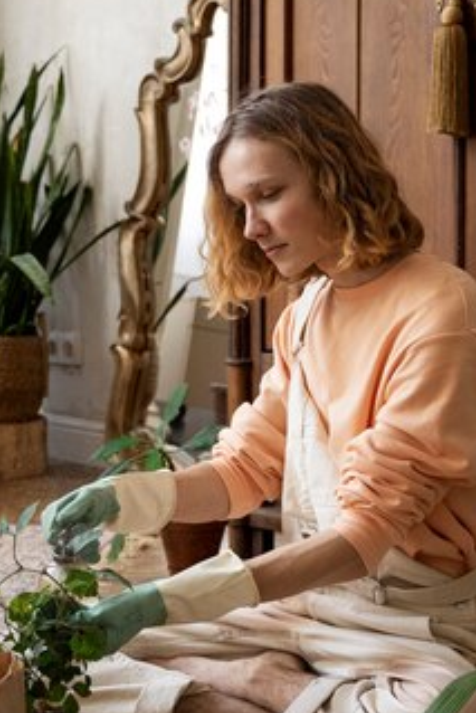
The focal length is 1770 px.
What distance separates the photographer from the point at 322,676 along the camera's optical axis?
8.20ft

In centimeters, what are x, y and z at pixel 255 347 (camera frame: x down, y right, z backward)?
(-2, 4, -382)

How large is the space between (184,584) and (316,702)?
0.99 ft

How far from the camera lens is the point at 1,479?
5.12 meters

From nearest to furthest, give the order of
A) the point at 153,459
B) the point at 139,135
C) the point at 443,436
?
1. the point at 443,436
2. the point at 153,459
3. the point at 139,135

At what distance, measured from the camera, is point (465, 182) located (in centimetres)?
345

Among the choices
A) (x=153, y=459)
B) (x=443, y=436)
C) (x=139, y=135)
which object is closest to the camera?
(x=443, y=436)

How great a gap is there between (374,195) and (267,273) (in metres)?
0.23

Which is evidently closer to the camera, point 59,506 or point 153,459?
point 59,506

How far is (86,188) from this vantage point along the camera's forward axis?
210 inches

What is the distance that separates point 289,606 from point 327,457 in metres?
0.24

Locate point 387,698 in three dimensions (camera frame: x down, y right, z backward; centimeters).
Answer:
(45, 20, -230)

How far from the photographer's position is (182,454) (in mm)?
3356

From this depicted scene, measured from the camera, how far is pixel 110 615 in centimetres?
209

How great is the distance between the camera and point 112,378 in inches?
208

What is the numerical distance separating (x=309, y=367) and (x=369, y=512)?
1.14ft

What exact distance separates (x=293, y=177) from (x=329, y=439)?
38cm

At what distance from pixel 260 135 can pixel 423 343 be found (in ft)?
1.19

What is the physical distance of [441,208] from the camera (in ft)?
11.5

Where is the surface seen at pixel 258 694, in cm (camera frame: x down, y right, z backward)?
(48, 3, -252)

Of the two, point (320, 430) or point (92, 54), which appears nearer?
point (320, 430)

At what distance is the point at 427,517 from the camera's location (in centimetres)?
242
